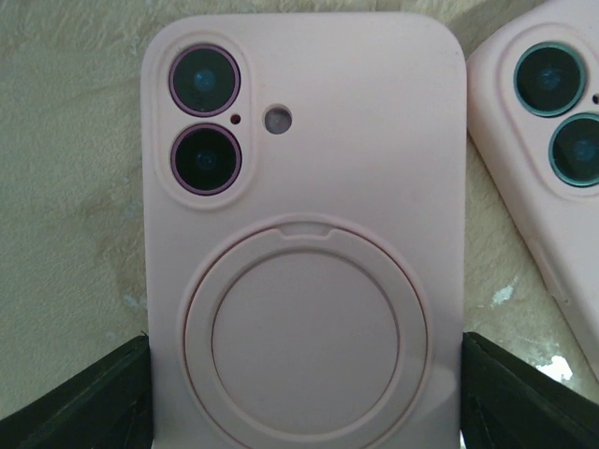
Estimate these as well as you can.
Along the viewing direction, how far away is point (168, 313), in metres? approx. 0.084 m
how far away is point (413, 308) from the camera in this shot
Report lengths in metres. approx. 0.082 m
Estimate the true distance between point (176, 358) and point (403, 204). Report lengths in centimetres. approx. 6.3 cm
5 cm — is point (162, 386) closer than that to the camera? no
